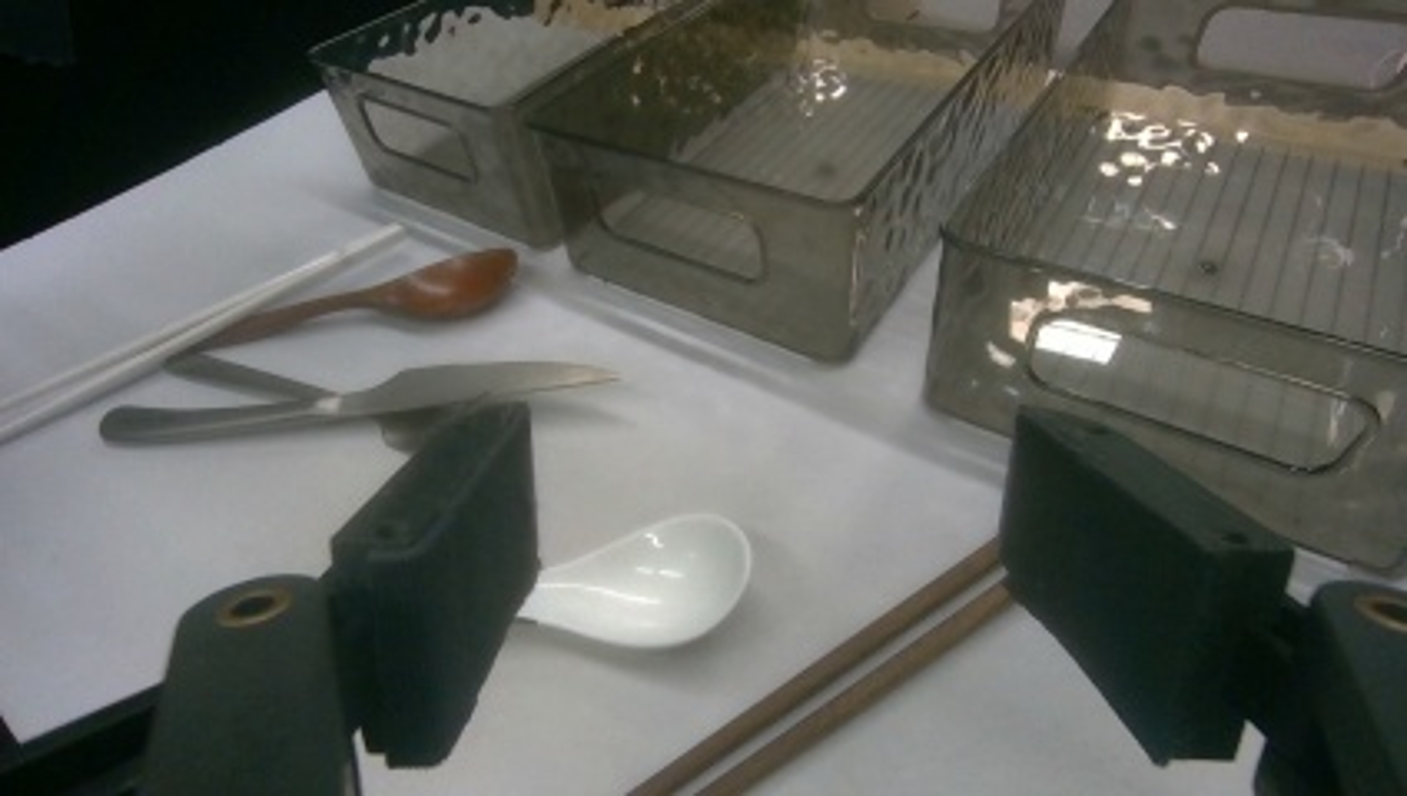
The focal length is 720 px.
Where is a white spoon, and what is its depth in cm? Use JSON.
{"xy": [648, 592], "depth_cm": 23.4}
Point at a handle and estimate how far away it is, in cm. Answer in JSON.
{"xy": [134, 422], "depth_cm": 30.9}
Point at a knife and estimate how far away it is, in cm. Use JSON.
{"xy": [423, 389], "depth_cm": 29.1}
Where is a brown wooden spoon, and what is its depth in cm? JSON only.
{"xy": [456, 286], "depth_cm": 32.9}
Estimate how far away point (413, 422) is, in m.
0.292
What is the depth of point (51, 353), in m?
0.354
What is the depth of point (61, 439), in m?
0.311
